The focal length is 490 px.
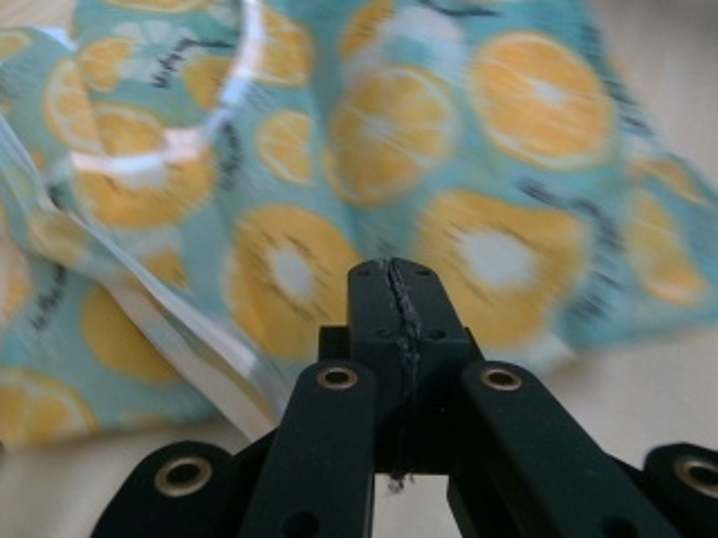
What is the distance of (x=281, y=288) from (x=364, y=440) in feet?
0.344

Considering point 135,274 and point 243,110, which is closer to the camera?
point 135,274

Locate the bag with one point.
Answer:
(499, 167)

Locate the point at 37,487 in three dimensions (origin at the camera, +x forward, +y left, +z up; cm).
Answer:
(13.1, 8.9, -6.0)

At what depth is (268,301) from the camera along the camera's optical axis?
158 millimetres

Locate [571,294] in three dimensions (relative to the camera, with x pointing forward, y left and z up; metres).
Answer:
(0.161, -0.069, -0.008)

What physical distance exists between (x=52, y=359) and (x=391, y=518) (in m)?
0.113

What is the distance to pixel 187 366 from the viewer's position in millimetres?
150

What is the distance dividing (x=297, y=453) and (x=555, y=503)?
0.092ft

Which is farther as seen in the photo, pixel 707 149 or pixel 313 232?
pixel 707 149

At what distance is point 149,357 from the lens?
15.3 centimetres

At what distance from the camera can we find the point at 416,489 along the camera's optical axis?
14.7 centimetres

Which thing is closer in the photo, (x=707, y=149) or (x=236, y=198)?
(x=236, y=198)

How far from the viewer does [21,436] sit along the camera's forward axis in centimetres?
13.5

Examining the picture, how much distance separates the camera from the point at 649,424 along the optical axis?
0.559ft

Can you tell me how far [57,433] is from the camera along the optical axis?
0.449 ft

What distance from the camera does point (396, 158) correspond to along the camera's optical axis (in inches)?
6.89

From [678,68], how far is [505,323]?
22.6 centimetres
